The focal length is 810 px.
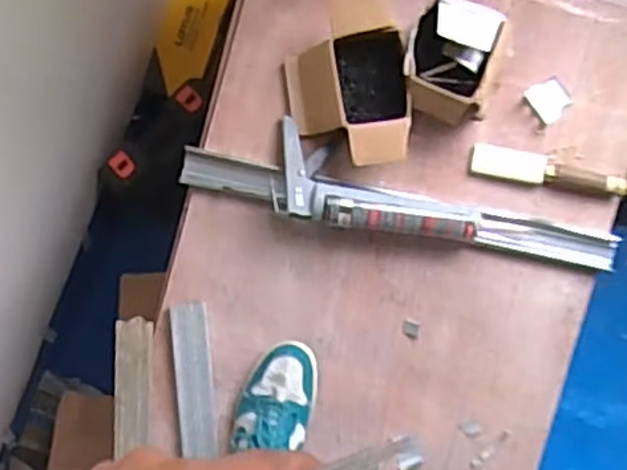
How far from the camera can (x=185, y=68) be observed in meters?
1.767

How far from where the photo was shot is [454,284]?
1221 mm

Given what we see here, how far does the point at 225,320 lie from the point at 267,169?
233mm

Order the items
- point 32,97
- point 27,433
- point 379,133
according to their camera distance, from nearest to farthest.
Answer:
point 379,133
point 32,97
point 27,433

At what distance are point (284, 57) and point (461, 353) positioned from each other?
511 millimetres

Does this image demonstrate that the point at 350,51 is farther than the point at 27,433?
No

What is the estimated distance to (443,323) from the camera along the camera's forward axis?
4.009ft

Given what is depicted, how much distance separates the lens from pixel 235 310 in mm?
1214

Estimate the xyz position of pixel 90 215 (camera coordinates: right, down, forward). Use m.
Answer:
(-0.481, -0.041, 1.786)

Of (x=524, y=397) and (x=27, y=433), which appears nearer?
(x=524, y=397)

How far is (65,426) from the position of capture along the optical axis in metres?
1.756

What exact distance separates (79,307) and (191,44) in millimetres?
664

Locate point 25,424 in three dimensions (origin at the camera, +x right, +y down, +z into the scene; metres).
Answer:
(-0.679, 0.448, 1.929)

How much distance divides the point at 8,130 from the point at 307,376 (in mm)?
556

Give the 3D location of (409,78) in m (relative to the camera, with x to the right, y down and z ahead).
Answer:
(0.131, -0.211, 1.114)

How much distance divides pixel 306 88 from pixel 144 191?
0.739 m

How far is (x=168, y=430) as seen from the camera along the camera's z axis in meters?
1.208

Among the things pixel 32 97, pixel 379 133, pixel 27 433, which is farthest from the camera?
pixel 27 433

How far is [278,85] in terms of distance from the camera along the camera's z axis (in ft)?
3.935

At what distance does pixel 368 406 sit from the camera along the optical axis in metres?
1.224

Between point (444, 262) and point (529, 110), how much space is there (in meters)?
0.257

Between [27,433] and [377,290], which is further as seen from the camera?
[27,433]

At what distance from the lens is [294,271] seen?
1.220 metres
